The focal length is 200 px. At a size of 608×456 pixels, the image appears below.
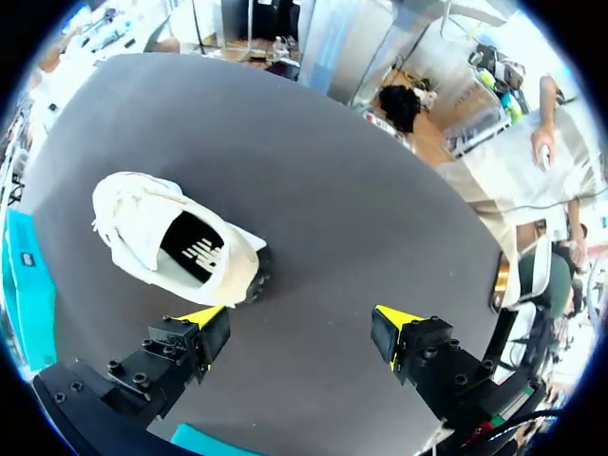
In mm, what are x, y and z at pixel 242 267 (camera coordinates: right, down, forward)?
(-48, 28, 156)

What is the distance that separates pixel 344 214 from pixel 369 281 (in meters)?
0.10

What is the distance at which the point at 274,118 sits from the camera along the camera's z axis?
0.29m

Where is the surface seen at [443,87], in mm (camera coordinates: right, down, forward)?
(1342, -1380, 1170)

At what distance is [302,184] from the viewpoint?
276mm

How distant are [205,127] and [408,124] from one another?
1498 millimetres

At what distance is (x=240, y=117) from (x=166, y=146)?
13.3cm

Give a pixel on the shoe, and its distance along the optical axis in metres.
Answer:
(176, 250), 0.199 metres

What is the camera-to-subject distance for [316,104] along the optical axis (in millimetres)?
304

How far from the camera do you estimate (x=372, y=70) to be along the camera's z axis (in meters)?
0.47

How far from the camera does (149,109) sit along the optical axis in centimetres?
25.4

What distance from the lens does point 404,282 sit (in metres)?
0.28

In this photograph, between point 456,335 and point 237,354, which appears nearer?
point 237,354

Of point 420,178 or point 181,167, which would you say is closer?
point 181,167

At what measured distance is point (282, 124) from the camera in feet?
0.94

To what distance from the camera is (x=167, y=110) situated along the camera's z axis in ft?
0.85

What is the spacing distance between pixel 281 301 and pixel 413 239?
8.92 inches

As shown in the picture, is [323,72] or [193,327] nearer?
[193,327]
